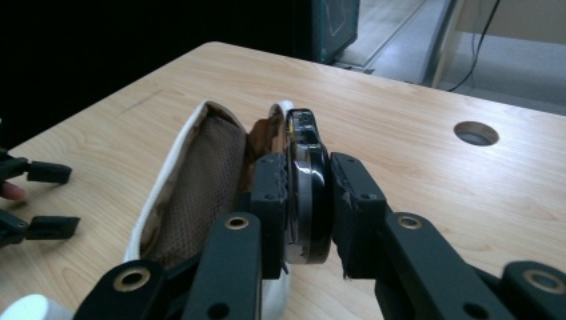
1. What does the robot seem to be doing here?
It seems to be moving a shiny dark object into or out of an open pouch.
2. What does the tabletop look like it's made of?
It looks like light-coloured wood or a wood-look laminate.
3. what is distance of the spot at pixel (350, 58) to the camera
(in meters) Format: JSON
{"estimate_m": 1.916}
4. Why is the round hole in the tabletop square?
It isn't square; it's round.
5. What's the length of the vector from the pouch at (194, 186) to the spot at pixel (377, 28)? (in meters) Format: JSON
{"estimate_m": 2.386}
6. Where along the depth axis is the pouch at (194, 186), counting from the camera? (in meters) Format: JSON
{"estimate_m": 0.230}
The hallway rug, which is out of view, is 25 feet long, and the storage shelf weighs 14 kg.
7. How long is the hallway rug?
The hallway rug is 25 feet long.
